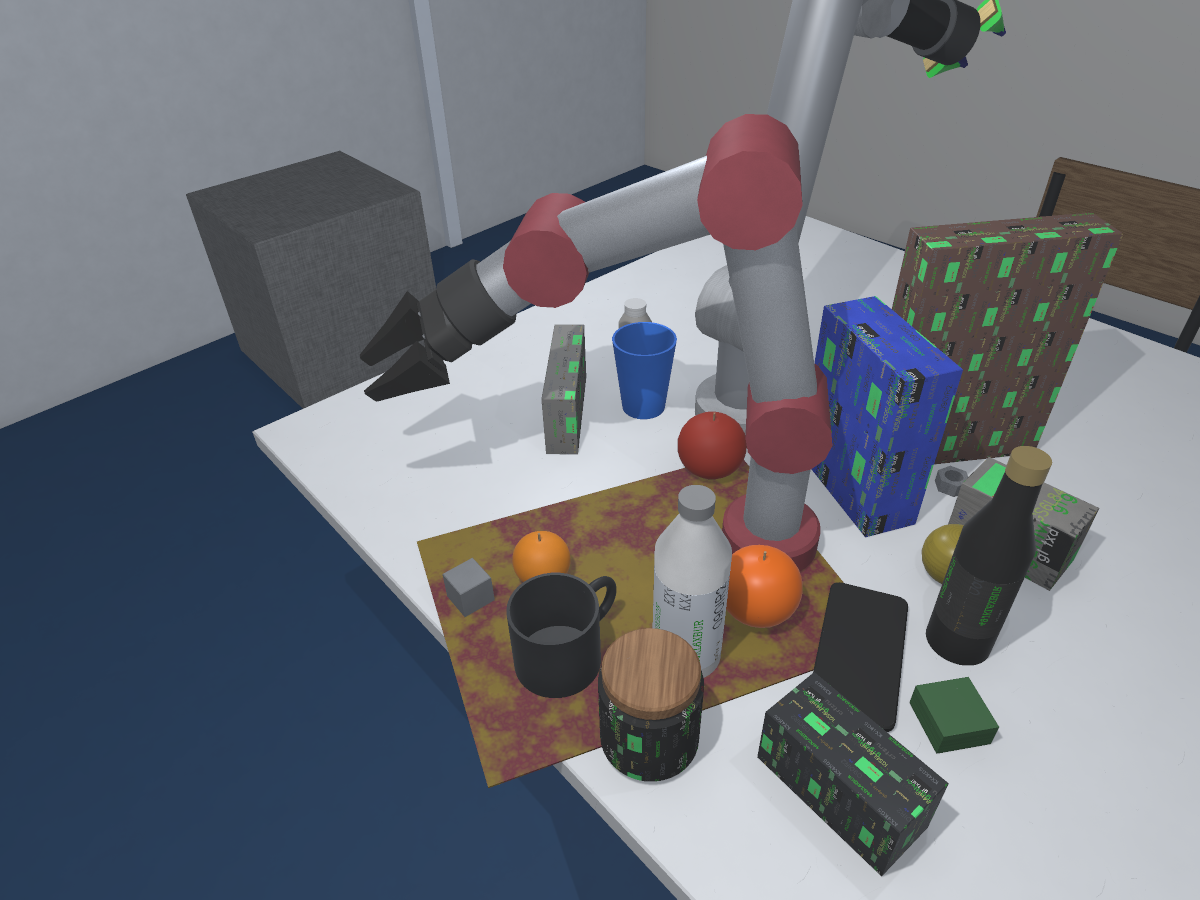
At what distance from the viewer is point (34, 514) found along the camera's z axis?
2306 millimetres

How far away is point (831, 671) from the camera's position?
76.2 centimetres

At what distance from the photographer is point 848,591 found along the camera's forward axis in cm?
83.5

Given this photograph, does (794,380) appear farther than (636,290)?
No

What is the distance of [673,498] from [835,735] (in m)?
0.370

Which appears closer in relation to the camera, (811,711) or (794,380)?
(811,711)

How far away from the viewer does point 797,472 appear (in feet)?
2.550

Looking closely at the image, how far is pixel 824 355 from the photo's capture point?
0.909 m

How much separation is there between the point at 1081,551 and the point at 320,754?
147.7 cm

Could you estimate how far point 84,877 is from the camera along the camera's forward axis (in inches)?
60.33

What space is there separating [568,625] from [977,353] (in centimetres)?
53.2

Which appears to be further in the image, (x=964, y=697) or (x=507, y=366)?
(x=507, y=366)

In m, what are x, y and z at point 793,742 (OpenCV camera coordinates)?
(0.153, 0.231, 0.650)

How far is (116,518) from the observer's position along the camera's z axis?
7.497 feet

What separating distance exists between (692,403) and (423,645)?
1.108m

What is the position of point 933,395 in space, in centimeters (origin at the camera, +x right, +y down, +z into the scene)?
(32.4, -5.3, 79.8)

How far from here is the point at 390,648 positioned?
1.920 m
